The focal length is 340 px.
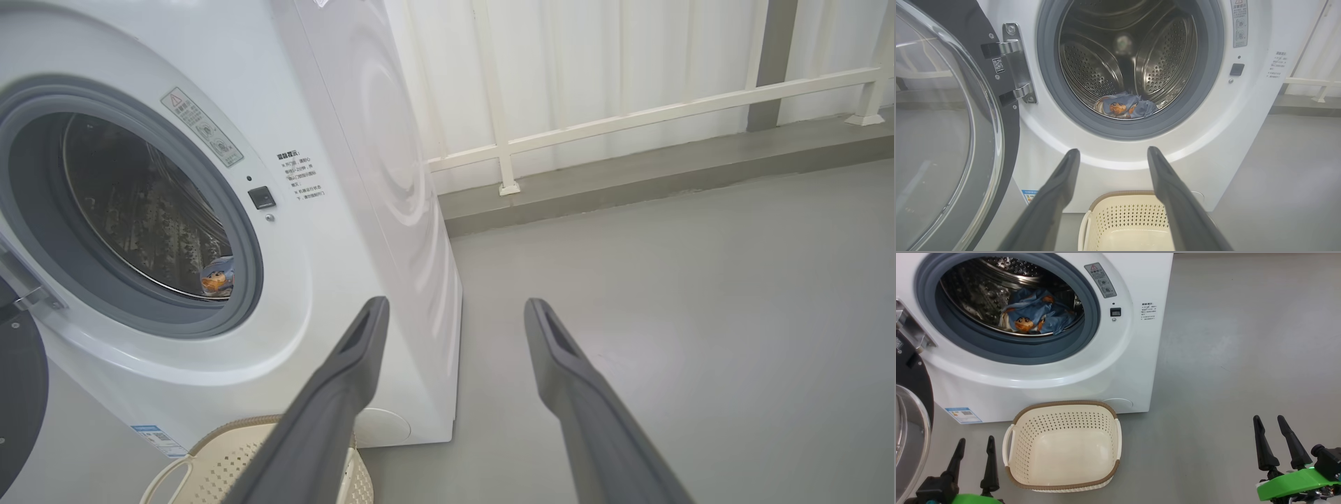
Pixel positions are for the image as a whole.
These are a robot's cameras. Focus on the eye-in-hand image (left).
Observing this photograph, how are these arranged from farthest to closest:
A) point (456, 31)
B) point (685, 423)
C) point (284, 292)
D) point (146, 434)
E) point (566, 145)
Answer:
1. point (566, 145)
2. point (456, 31)
3. point (146, 434)
4. point (685, 423)
5. point (284, 292)

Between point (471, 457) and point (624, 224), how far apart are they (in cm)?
82.1

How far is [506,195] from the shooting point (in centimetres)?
124.8

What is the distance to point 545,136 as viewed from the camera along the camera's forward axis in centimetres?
117.0

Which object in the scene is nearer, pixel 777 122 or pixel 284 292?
pixel 284 292

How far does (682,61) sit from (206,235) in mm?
1454

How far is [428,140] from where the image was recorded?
1.239 meters

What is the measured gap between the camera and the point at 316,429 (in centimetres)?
6.6

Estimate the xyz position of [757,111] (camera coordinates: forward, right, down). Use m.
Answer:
(1.163, 1.122, -0.606)

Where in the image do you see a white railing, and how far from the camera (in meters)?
(628,116), 1.131 meters

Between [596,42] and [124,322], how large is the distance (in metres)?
1.367

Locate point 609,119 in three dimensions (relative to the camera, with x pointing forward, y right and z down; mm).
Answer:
(1145, 567, -547)

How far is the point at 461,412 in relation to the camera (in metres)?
0.635

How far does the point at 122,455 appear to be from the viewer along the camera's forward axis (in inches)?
29.98

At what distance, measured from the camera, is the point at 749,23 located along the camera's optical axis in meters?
0.958

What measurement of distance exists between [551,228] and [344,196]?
0.902 m

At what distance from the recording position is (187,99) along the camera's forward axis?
0.312m

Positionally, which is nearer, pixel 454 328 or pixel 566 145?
pixel 454 328
